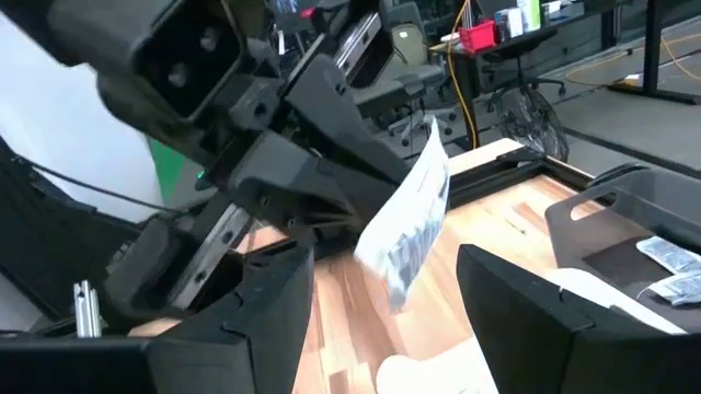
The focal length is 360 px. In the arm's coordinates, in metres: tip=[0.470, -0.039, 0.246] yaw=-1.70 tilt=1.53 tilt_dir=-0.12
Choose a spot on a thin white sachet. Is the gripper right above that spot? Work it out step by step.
Thin white sachet: at (402, 230)
Spot straight below the gripper: (391, 256)
Offset right in the image ≈ 0.005 m
Offset up in the image ≈ 0.005 m
Image right, in the arm's axes = (cos(yaw), sin(yaw)) = (cos(-1.70), sin(-1.70)) = (-0.129, -0.992)
Image up, in the arm's axes = (-sin(yaw), cos(yaw)) = (0.992, -0.129)
Move = offset right × image right + offset up × image up = 0.005 × (-0.129, -0.992) + 0.005 × (0.992, -0.129) = (0.004, -0.006) m
Goal = tip + move = (0.470, -0.039) + (0.004, -0.006) = (0.474, -0.045) m
Length of the move = √(0.004² + (-0.006)²) = 0.007 m
Lined up (within 0.02 m)? 0.007 < 0.02, so yes
